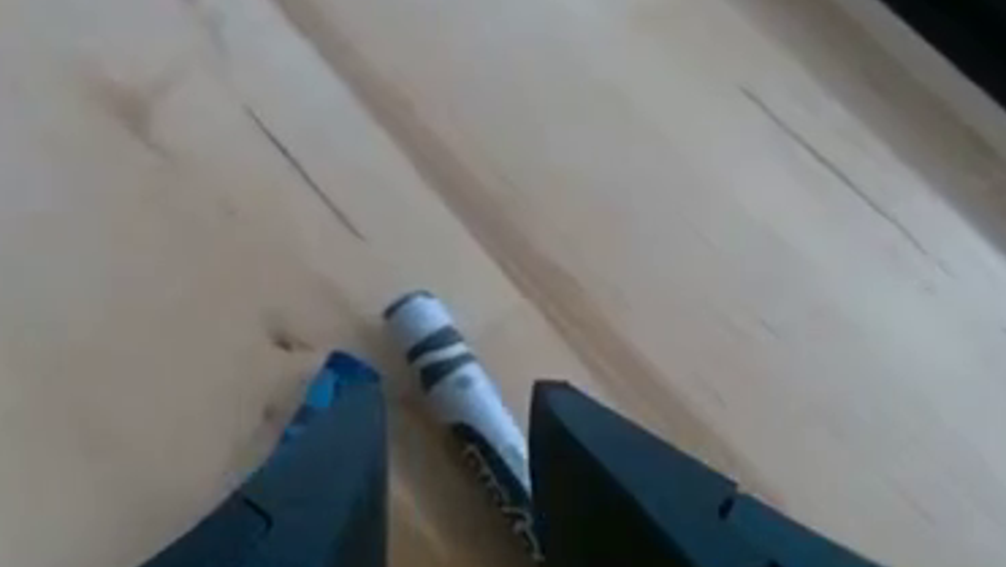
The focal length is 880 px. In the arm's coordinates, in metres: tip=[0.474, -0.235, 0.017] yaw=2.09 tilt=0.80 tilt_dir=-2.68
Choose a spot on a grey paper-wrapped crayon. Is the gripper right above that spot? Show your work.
Grey paper-wrapped crayon: pixel (459, 416)
Spot straight below the gripper: (456, 445)
Error right in the image ≈ 0.000 m
Error up in the image ≈ 0.004 m
Image right, in the arm's axes = (cos(yaw), sin(yaw)) = (cos(2.09), sin(2.09)) = (-0.496, 0.868)
Image up, in the arm's axes = (-sin(yaw), cos(yaw)) = (-0.868, -0.496)
Move = error right × image right + error up × image up = 0.000 × (-0.496, 0.868) + 0.004 × (-0.868, -0.496) = (-0.003, -0.002) m
Goal = tip + move = (0.474, -0.235) + (-0.003, -0.002) = (0.471, -0.237) m
Length of the move = √((-0.003)² + (-0.002)²) = 0.004 m
Lined up (within 0.02 m)? 0.004 < 0.02, so yes
